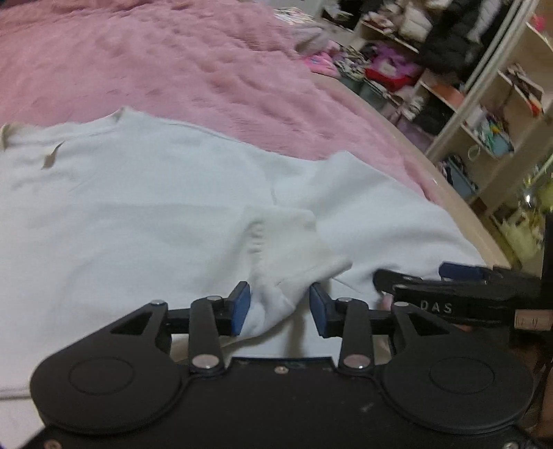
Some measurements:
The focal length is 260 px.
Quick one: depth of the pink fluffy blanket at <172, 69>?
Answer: Estimated at 14.8 in.
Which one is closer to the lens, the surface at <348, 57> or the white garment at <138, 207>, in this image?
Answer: It's the white garment at <138, 207>.
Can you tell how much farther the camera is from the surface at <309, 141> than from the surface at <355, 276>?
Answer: Approximately 5.5 in.
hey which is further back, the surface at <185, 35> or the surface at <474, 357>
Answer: The surface at <185, 35> lies farther out.
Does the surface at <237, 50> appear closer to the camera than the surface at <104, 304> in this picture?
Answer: no
